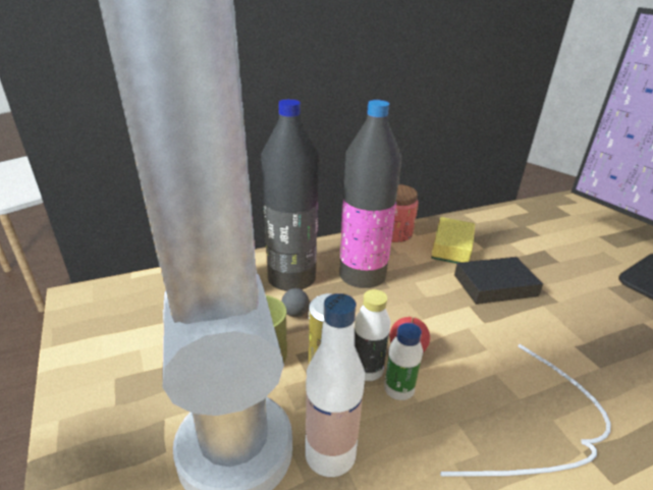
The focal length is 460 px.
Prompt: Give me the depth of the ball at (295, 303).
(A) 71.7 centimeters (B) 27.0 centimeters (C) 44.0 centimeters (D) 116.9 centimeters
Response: (A)

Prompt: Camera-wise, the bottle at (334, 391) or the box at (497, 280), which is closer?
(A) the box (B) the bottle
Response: (B)

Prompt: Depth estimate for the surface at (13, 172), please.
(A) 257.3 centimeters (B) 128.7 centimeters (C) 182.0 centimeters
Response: (C)

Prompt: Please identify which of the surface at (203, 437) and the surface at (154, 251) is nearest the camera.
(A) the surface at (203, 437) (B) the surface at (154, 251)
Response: (A)

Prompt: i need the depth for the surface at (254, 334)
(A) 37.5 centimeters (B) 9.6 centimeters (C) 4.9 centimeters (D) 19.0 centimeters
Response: (A)

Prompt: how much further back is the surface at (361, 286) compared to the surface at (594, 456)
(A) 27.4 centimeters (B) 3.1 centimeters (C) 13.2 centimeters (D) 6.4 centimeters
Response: (A)

